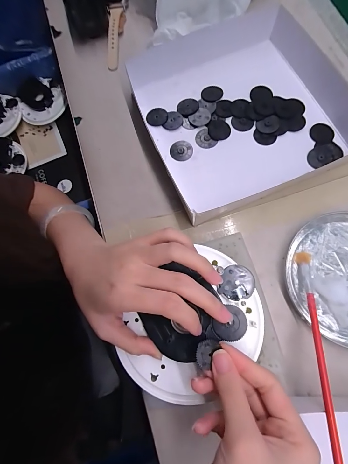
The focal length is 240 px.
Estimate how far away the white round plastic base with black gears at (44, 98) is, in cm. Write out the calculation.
Opposite edges: (41, 77), (41, 125)
True span ~ 11.8 cm
Apparent span = 125 - 77 = 48 px
Depth = focal length * true span / apparent span = 240 * 11.8 / 48 = 59.0 cm
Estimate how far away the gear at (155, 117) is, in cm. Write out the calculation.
Opposite edges: (146, 117), (168, 117)
True span ~ 2.8 cm
Apparent span = 168 - 146 = 22 px
Depth = focal length * true span / apparent span = 240 * 2.8 / 22 = 30.5 cm
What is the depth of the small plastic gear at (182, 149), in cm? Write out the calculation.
Opposite edges: (169, 151), (193, 151)
True span ~ 2.8 cm
Apparent span = 193 - 169 = 24 px
Depth = focal length * true span / apparent span = 240 * 2.8 / 24 = 28.0 cm
